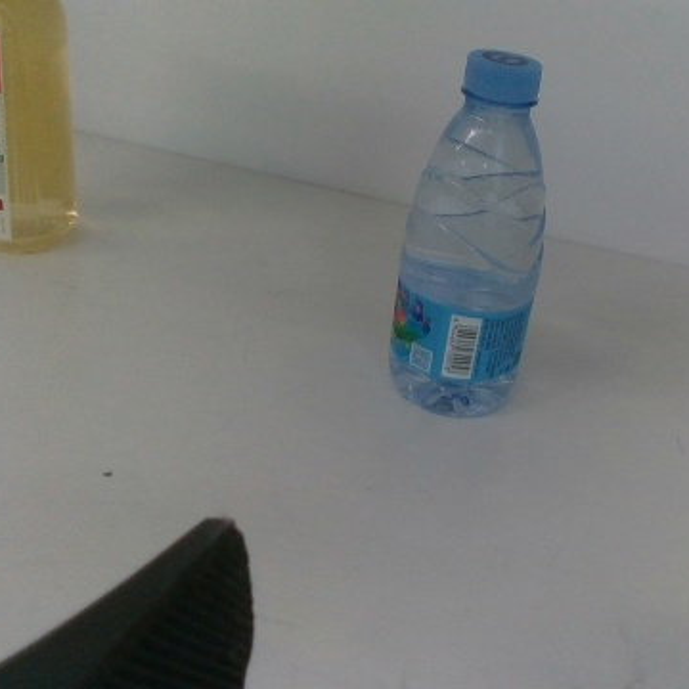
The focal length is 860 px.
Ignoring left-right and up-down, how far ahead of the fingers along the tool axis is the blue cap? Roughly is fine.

About 266 millimeters.

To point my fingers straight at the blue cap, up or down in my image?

Up.

